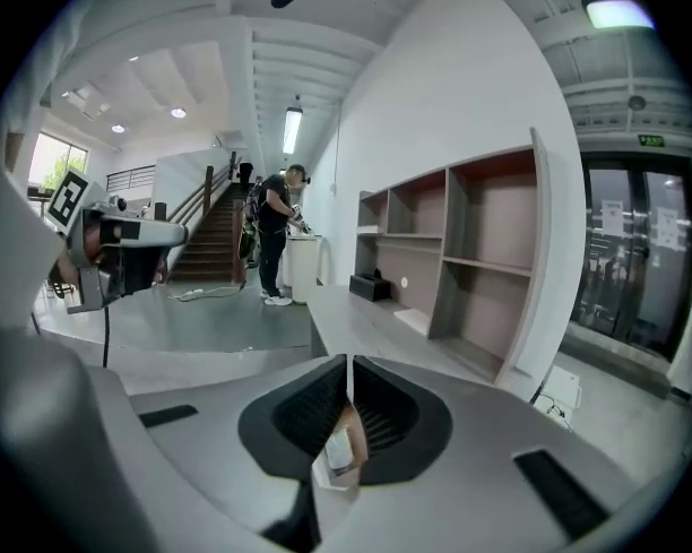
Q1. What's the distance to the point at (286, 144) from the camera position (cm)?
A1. Depth: 233.5 cm.

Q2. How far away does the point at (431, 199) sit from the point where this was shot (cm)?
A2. About 62.8 cm.

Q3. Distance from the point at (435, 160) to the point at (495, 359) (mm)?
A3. About 781 mm.

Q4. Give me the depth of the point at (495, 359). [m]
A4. Roughly 0.377 m.

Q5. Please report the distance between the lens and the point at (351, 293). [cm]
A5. It's about 96.7 cm away.

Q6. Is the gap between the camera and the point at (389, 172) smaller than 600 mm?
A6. No.

